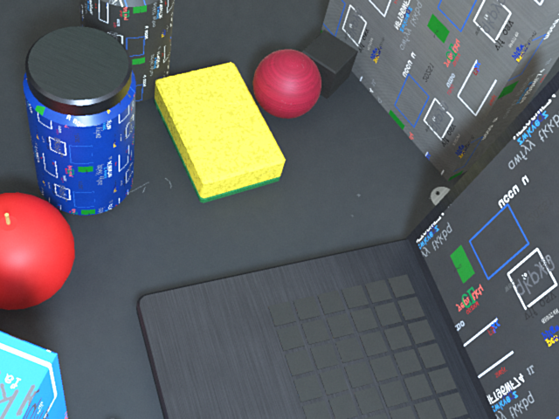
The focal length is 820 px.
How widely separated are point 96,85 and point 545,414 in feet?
1.152

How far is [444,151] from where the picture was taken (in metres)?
0.674

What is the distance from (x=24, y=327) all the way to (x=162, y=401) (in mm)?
110

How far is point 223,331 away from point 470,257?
18.0 centimetres

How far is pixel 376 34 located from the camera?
2.242 feet

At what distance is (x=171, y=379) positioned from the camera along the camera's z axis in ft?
1.790

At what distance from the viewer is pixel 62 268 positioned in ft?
1.764

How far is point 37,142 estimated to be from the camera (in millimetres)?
551

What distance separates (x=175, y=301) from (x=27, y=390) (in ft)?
0.759

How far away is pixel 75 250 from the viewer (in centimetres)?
59.7

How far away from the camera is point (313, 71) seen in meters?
0.661

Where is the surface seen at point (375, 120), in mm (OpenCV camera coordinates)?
(83, -77, 711)

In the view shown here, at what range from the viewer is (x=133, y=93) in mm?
538

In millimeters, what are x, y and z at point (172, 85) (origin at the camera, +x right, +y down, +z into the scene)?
(-86, -100, 657)

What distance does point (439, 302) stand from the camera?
60.7 cm

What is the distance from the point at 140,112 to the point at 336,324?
0.792 ft

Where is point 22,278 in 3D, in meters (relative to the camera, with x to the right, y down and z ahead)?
(-0.163, 0.043, 0.518)
